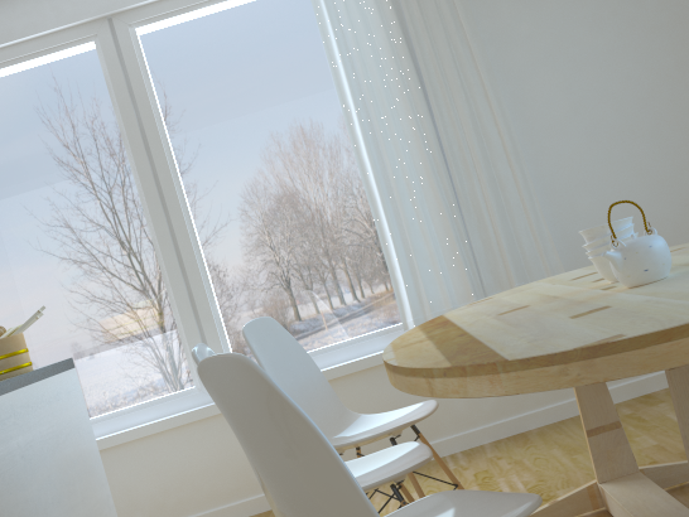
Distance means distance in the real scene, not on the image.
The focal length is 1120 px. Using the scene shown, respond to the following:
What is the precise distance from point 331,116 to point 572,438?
1863 mm

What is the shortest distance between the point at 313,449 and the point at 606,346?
0.53 meters

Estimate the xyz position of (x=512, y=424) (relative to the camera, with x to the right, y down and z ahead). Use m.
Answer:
(0.78, 0.77, 5.24)

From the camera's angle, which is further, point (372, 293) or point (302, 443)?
point (372, 293)

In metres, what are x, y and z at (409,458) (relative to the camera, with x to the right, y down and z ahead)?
(0.17, 0.51, 2.90)

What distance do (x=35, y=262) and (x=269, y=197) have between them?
1.16 m

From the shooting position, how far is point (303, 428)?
1866 millimetres

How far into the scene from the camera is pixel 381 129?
16.9ft

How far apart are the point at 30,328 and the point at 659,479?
10.2 ft

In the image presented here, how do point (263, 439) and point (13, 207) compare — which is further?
point (13, 207)

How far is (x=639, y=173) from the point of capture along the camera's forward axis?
17.2 ft

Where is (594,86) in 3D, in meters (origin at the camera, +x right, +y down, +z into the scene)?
(1.19, -0.82, 5.24)

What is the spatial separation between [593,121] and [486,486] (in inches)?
73.0

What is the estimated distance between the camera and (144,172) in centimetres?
534

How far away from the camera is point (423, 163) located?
515 centimetres

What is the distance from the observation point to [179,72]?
17.6ft

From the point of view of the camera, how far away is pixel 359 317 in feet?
17.6

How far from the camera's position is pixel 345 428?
147 inches

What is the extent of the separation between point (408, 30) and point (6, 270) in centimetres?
223

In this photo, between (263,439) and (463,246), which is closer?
(263,439)

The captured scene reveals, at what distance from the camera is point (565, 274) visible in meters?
3.92
